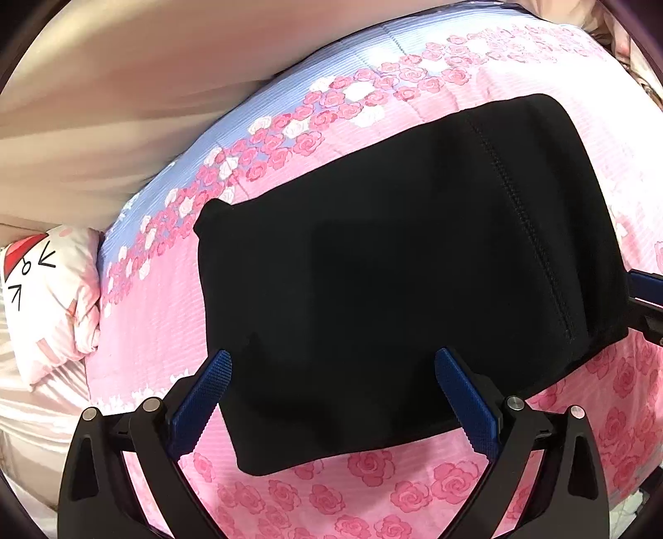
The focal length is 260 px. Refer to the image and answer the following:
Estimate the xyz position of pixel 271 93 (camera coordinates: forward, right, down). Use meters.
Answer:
(0.319, -0.096, -0.288)

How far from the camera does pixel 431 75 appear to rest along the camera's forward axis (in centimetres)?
21.7

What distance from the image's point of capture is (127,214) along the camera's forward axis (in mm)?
438

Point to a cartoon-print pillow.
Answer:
(50, 290)

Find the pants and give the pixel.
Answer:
(406, 282)

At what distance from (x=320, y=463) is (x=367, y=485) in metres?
0.042

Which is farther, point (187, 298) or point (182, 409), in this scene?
point (187, 298)

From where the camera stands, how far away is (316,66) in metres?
0.294

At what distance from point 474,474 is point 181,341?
319 millimetres

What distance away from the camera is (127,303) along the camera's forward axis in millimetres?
348

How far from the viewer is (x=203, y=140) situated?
36.5 cm

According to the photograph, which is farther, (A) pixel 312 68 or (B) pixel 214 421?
(A) pixel 312 68

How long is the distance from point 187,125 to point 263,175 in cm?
22.8

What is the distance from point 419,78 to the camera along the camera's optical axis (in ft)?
0.734

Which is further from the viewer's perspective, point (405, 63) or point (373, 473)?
point (405, 63)

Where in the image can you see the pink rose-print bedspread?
(373, 498)

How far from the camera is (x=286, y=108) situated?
0.295 meters

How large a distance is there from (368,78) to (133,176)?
46.9 centimetres

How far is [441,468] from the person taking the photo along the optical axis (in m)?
0.131

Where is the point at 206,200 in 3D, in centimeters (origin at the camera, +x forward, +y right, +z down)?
(30.7, -17.1, -10.4)

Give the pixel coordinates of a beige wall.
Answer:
(124, 104)
